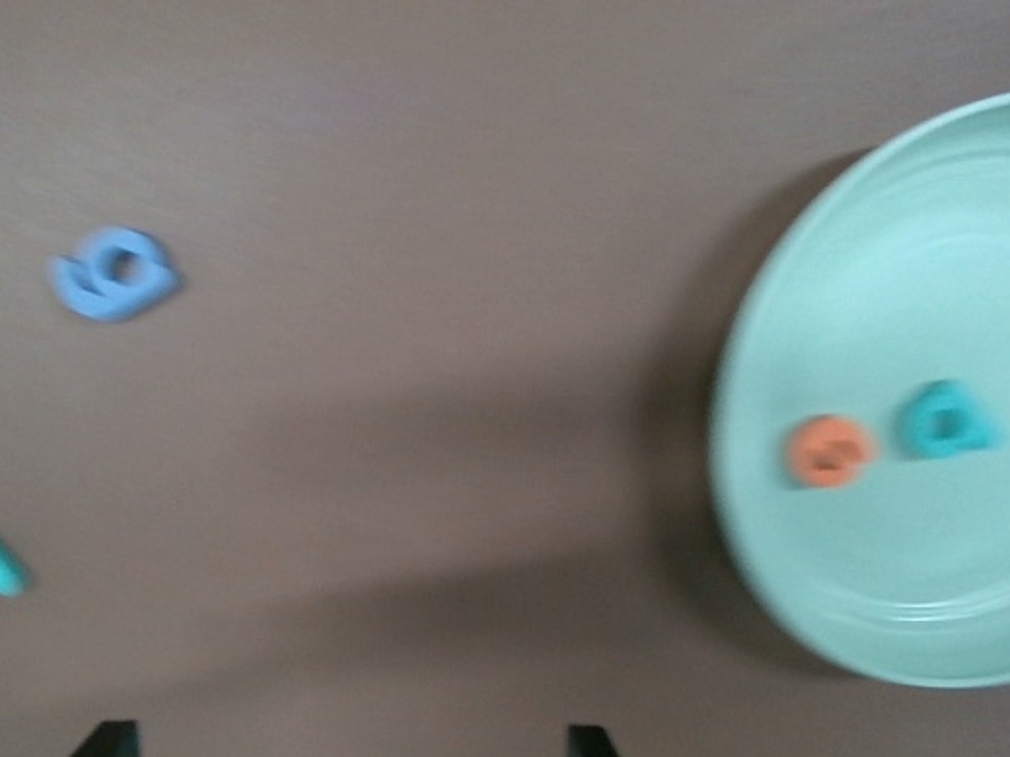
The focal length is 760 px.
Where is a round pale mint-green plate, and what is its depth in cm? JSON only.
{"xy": [892, 292], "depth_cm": 25.7}
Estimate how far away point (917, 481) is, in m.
0.272
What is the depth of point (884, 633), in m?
0.277
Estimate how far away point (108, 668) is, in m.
0.276
